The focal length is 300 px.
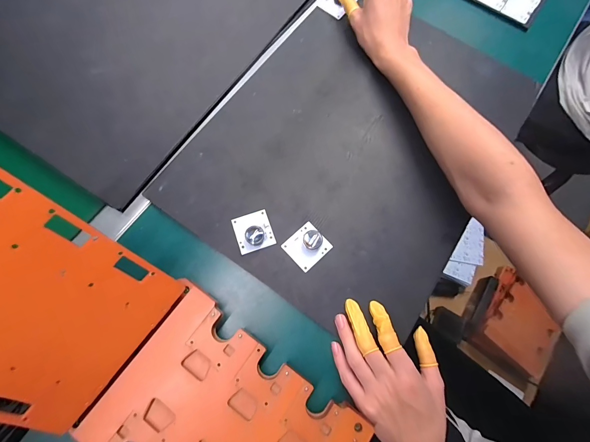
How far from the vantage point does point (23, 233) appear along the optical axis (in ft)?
0.74

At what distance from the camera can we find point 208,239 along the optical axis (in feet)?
1.22

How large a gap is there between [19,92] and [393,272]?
0.53 metres

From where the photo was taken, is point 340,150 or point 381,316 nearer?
point 381,316

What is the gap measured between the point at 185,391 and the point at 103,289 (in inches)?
5.05

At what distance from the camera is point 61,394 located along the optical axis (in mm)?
261

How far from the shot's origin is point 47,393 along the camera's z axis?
254mm

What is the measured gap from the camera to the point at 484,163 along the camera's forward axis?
32.2 cm

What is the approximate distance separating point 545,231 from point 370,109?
0.26m

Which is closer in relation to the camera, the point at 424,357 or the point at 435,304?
the point at 424,357

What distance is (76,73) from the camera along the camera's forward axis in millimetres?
412

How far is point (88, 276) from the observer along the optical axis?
0.26m

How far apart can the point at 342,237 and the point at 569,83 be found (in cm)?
71.8

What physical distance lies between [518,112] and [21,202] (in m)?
0.58

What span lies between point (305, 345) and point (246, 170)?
0.23m

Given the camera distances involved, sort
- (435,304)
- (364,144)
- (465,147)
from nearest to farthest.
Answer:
(465,147)
(364,144)
(435,304)

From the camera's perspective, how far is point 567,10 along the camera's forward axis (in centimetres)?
49.1

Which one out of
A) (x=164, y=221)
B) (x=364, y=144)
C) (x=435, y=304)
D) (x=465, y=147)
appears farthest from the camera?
(x=435, y=304)

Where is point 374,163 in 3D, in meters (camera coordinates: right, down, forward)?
(0.107, -0.078, 0.408)

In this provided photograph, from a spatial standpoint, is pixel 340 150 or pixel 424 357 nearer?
pixel 424 357

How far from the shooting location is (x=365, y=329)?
32.6 cm

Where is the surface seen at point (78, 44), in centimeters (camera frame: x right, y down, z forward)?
(-30.9, -25.2, 43.0)

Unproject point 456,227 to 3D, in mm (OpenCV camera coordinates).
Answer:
(207, 9, 384)
